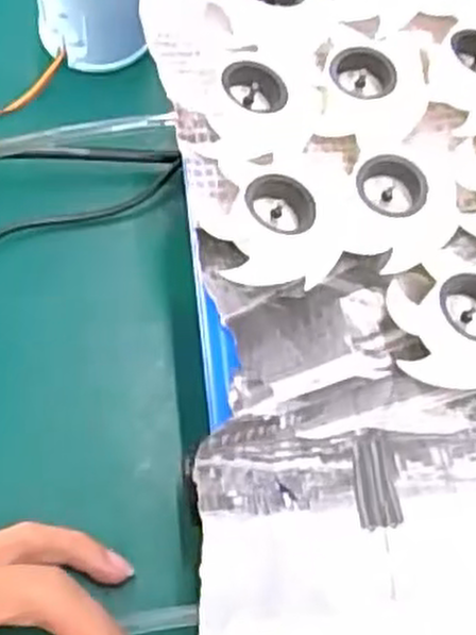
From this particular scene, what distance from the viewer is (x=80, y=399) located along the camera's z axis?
1.084 ft

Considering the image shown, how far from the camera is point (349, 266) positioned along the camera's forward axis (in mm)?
263

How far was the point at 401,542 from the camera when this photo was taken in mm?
232

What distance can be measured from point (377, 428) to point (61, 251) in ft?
0.547

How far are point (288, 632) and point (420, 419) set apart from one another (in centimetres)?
7.1

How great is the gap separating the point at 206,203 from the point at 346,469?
9.0cm

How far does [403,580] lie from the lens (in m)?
0.229

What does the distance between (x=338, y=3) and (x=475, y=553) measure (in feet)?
0.597

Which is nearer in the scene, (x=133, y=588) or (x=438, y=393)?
(x=438, y=393)

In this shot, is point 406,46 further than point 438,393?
Yes

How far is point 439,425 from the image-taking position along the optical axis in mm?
248

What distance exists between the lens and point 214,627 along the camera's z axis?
21.2 cm

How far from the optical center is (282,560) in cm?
22.3

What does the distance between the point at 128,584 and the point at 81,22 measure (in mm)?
232

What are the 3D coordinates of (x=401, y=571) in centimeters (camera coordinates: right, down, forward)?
(4.3, 6.7, 22.9)

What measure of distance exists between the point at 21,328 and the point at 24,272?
0.078ft

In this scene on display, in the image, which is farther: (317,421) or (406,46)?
(406,46)

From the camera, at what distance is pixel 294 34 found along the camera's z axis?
280mm

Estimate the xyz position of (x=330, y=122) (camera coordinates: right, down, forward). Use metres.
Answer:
(0.030, -0.064, 0.277)

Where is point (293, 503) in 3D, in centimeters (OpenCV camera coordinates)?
(1.5, 4.9, 22.8)

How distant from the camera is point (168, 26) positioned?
0.285m
